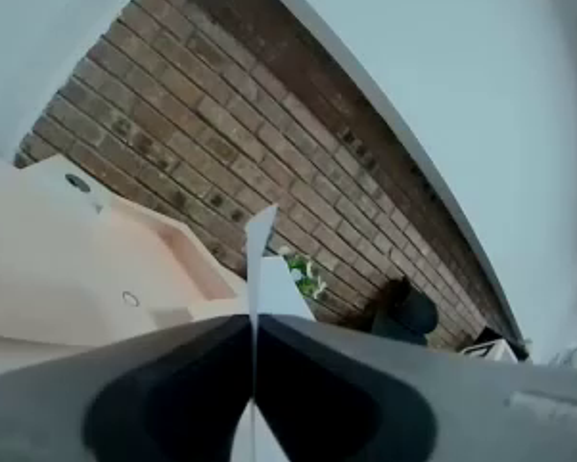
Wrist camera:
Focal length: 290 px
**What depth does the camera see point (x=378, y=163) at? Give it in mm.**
about 989 mm

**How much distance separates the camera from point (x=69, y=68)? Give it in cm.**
about 48.1 cm

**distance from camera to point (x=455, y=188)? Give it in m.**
about 1.014 m

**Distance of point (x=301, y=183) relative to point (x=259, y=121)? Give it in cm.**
about 23.4 cm

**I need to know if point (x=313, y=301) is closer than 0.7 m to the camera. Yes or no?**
no

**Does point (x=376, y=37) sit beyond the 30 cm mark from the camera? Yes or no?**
yes

